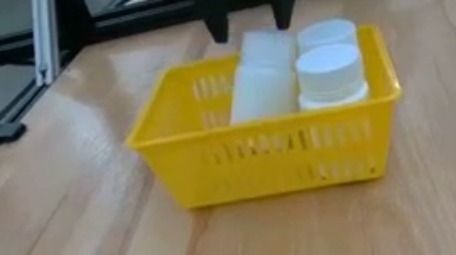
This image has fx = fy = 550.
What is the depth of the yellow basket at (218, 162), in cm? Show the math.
True size: about 14.4 cm
Edges: (139, 151), (398, 96)
Size in pixels = sqrt((398 - 139)^2 + (151 - 96)^2) = 265 px
Depth = focal length * true size / size in pixels = 550 * 14.4 / 265 = 29.9 cm
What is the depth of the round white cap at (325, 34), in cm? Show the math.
True size: about 3.6 cm
Edges: (297, 39), (356, 30)
Size in pixels = sqrt((356 - 297)^2 + (39 - 30)^2) = 60 px
Depth = focal length * true size / size in pixels = 550 * 3.6 / 60 = 33.0 cm
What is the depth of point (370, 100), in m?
0.28
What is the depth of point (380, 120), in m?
0.29
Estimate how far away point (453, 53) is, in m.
0.43
